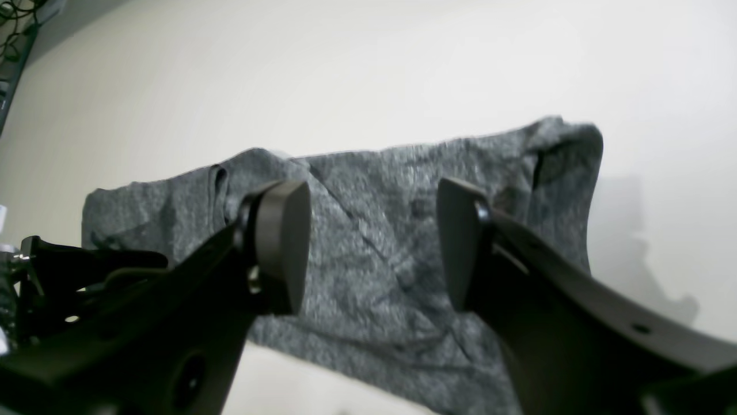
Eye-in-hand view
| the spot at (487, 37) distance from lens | 255 millimetres. |
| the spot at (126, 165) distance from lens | 394 millimetres. |
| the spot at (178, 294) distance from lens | 63 millimetres. |
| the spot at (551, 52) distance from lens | 236 millimetres. |
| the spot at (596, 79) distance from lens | 222 millimetres. |
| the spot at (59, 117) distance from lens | 493 millimetres. |
